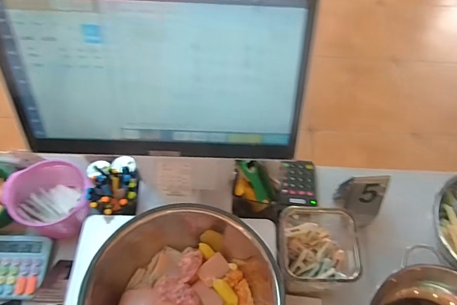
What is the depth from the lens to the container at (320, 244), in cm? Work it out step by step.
Opposite edges: (318, 207), (318, 292)
True span across the line of sight ≈ 18.1 cm
Span in pixels = 292 - 207 = 85 px
Focal length ≈ 380 px
Distance = focal length · true span / span in pixels = 380 · 18.1 / 85 = 80.9 cm
